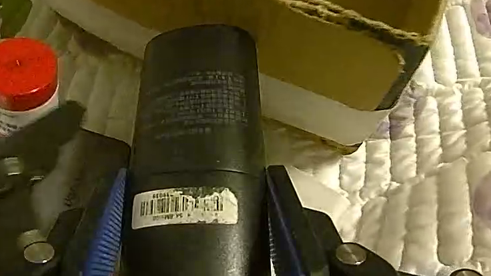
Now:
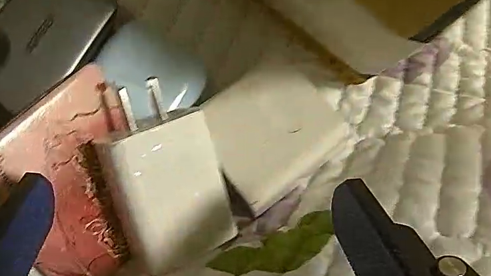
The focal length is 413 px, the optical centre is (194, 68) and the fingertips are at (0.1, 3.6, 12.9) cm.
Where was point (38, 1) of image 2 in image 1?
[64, 163]
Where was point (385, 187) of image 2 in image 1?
[393, 240]
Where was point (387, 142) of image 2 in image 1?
[388, 198]
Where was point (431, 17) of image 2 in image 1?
[383, 90]
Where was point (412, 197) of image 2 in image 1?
[416, 243]
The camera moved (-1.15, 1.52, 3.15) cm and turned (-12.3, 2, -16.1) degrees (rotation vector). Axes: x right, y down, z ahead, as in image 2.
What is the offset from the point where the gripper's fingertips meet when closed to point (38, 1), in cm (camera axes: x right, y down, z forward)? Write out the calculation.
In image 1: (64, 163)
Lens distortion: too large to triangulate
Depth by eye ≈ 15.8 cm
Right of the camera ≈ -6.3 cm
Down from the camera ≈ -2.7 cm
From the fingertips = (right, down, depth) - fingertips = (-6.3, -2.7, 15.8) - (0.1, 3.6, 12.9) = (-6.4, -6.3, 2.9) cm
Is that point where the fingertips would close? no
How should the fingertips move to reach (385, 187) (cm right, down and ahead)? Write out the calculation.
In image 1: (393, 240)
Lens distortion: large, but it has little effect on this depth
Without the rotation = (393, 240) rotated by (12.3, -2, 16.1) degrees = (323, 184)
Disparity in x = 323 - 385 = -62 px
Pixels from centre = 323 - 194 = 129 px
Depth = (focal length × move right - pixels from centre × move ahead) / disparity = (413 × (-1.15) - 129 × 3.15) / (-62) = (-474.95 - 406.35) / (-62) = -881.3 / (-62) = 14.2 cm
Right of the camera ≈ 7.4 cm
Down from the camera ≈ 4.6 cm
From the fingertips = (right, down, depth) - fingertips = (7.4, 4.6, 14.2) - (0.1, 3.6, 12.9) = (7.3, 1.0, 1.3) cm
Is that point where the fingertips would close? no
